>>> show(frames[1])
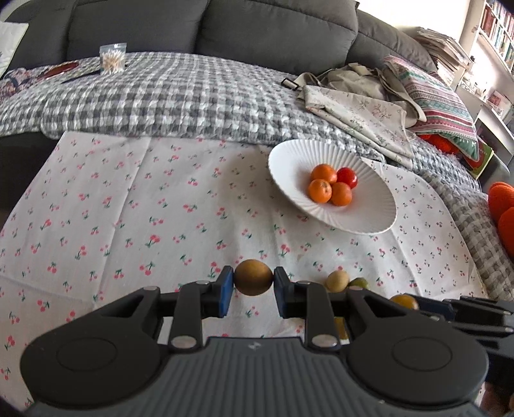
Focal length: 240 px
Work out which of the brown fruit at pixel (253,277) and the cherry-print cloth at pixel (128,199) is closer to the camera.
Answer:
the brown fruit
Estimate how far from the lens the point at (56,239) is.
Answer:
0.215m
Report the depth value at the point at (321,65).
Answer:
0.749m
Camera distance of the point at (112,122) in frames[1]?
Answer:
0.355m
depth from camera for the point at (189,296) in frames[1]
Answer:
0.090m
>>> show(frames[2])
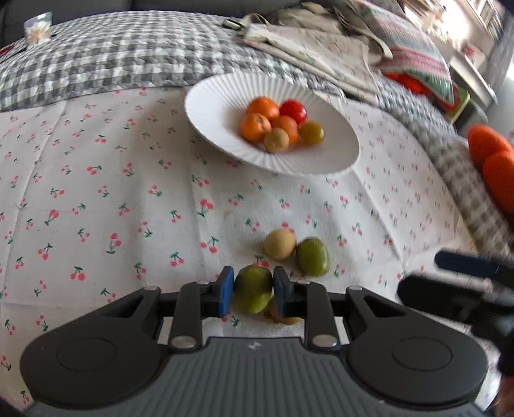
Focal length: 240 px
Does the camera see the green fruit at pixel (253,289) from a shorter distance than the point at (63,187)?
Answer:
yes
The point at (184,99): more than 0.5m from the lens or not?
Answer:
no
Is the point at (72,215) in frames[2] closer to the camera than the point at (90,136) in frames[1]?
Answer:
yes
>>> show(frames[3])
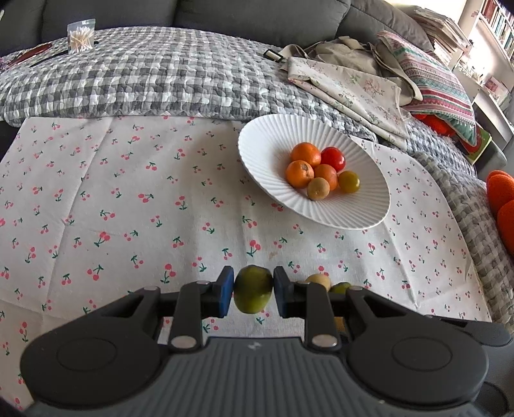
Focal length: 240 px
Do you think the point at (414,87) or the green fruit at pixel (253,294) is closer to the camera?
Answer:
the green fruit at pixel (253,294)
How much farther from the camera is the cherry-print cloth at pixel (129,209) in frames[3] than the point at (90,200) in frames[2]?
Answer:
0.043m
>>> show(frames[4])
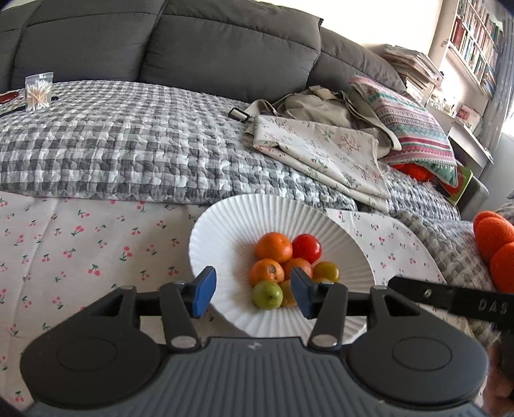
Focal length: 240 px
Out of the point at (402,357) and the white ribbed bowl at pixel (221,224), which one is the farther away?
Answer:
the white ribbed bowl at pixel (221,224)
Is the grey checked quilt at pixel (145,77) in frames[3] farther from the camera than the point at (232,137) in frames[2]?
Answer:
yes
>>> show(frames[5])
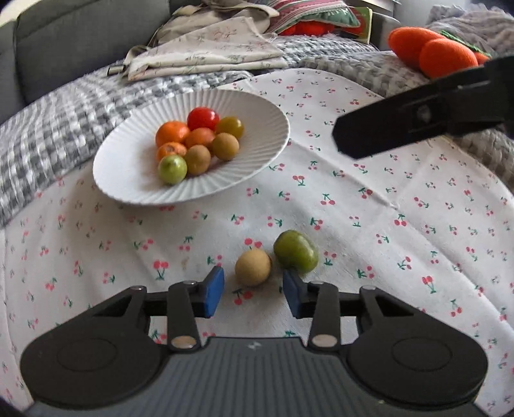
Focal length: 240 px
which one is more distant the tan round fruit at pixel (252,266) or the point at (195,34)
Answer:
the point at (195,34)
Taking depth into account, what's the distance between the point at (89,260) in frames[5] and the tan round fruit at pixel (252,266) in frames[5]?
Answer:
0.155m
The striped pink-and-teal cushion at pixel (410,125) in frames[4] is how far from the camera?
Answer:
0.554m
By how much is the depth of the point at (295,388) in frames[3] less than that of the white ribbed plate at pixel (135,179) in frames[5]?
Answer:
0.173m
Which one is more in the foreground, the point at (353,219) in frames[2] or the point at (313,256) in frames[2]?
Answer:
the point at (313,256) in frames[2]
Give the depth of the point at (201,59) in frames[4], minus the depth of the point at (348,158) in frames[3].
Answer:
0.290m
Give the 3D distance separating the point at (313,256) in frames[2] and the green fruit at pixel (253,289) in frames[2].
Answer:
0.069m
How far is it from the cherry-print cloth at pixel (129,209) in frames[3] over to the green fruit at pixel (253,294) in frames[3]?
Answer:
0.169m
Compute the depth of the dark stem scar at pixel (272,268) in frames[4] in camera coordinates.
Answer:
0.238m
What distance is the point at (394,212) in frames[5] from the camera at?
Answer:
0.207m
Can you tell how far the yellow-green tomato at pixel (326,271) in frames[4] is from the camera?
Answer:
0.254m
